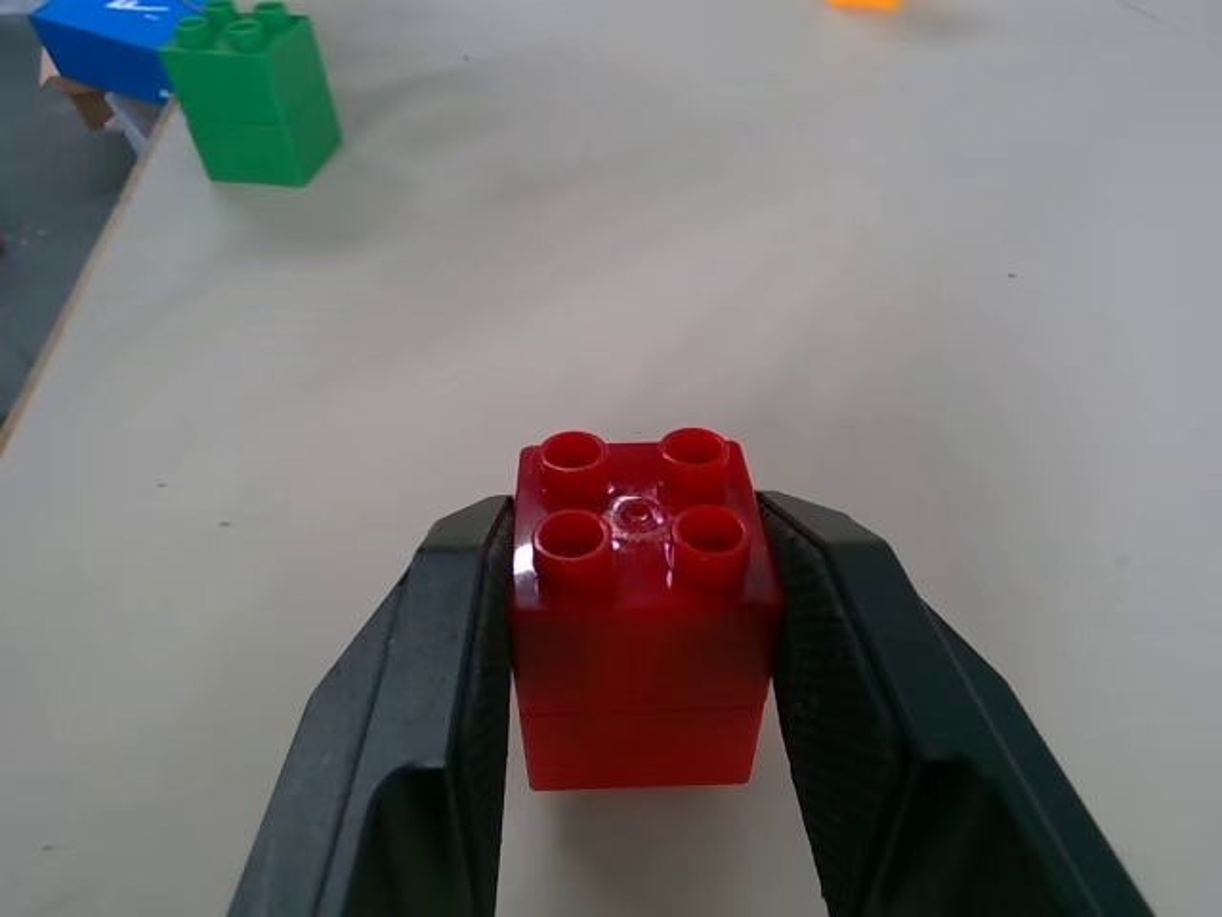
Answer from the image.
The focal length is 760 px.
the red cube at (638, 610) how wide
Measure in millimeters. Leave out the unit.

29

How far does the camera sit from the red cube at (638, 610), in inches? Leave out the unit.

3.2

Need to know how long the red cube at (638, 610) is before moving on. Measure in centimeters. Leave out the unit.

4.6

